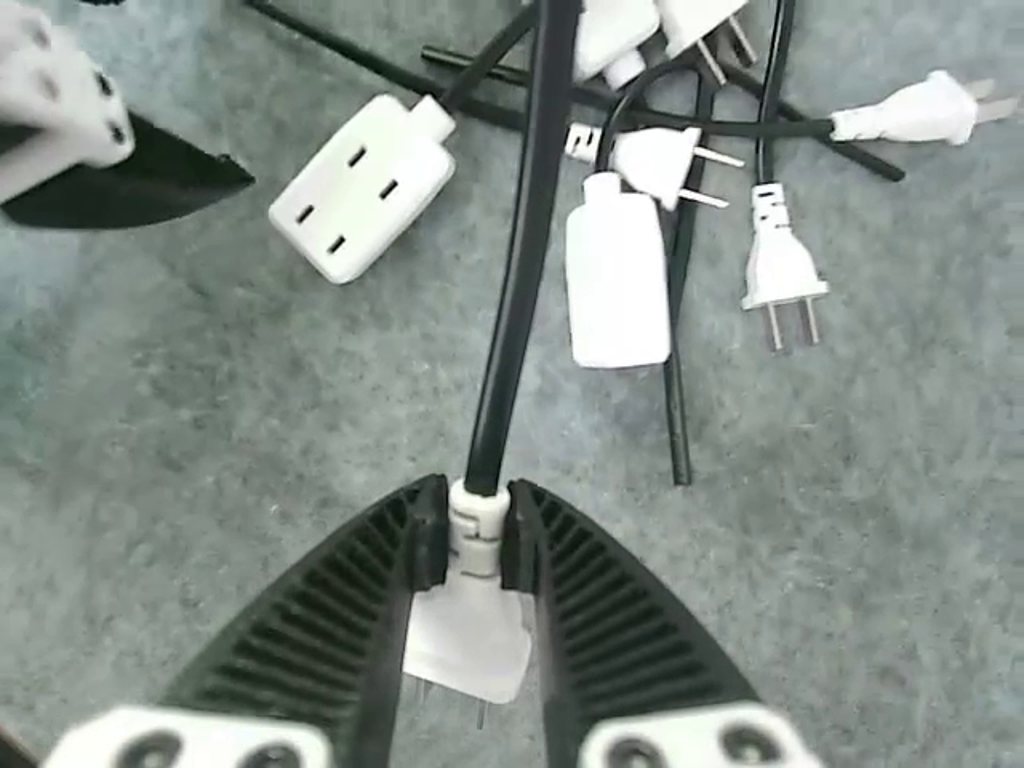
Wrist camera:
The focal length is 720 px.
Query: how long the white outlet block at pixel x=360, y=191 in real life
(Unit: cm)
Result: 5.8 cm
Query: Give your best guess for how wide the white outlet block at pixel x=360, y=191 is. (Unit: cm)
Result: 3.3 cm
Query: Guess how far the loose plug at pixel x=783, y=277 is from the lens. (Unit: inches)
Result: 9.1 in
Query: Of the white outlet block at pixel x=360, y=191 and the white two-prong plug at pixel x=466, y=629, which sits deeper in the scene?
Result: The white outlet block
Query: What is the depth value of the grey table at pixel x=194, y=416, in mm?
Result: 234 mm
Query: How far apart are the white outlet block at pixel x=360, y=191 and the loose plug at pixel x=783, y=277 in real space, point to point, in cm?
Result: 13.3 cm
